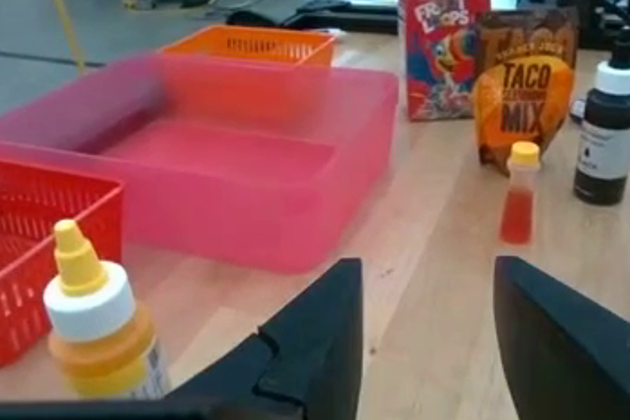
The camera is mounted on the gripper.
To avoid the yellow-capped bottle at [103, 339], the gripper should sidestep right.
If the robot picked up the yellow-capped bottle at [103, 339], it would carry it to the taco mix packet by moving it to the right in the frame.
The move from the yellow-capped bottle at [103, 339] to the dark bottle at [609, 134] in camera left/right, up/down and forward/back is 0.245 m right, 0.082 m up and 0.183 m forward.
toward the taco mix packet, the camera-relative depth direction for the yellow-capped bottle at [103, 339]: farther
the on-screen vertical direction for getting the dark bottle at [609, 134] to the taco mix packet is up
